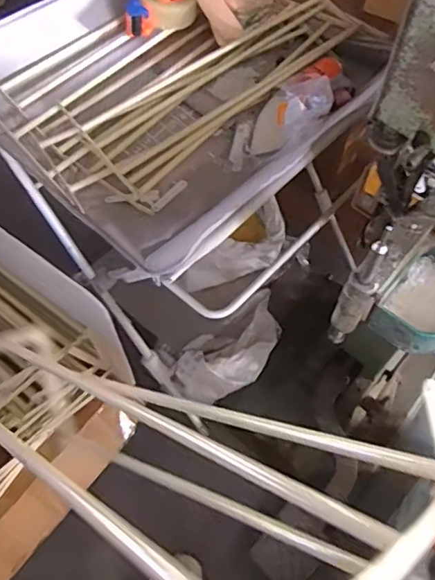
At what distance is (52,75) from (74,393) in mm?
733

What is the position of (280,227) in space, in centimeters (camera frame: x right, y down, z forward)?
(17.8, -17.8, 148.6)

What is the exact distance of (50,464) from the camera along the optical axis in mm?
1350

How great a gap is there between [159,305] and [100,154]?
1.955 feet

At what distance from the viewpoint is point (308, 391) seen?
5.104 feet

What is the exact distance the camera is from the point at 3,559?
1.302 metres

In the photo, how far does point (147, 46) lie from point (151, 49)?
0.011 m

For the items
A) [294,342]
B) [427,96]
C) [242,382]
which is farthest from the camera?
[294,342]

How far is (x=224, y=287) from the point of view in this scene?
1.568 m

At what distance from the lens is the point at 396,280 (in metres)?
0.733

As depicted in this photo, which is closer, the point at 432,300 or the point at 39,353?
the point at 432,300

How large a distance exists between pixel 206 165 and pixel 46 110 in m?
0.342

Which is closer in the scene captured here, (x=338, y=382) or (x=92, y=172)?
(x=92, y=172)

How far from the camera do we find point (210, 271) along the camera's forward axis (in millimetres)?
1500

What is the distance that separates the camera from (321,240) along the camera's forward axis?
169.7cm

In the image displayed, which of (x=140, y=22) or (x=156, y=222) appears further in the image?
(x=140, y=22)

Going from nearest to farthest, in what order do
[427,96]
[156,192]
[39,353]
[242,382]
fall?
1. [427,96]
2. [39,353]
3. [156,192]
4. [242,382]

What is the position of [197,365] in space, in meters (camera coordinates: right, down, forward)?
(-0.051, 0.190, 1.415)

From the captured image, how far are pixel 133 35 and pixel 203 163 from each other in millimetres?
363

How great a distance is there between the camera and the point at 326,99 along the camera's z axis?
3.236ft

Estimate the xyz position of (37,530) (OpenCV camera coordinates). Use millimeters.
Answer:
(-413, 548, 1339)

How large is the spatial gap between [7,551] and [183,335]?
0.638 meters

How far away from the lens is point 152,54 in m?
1.151
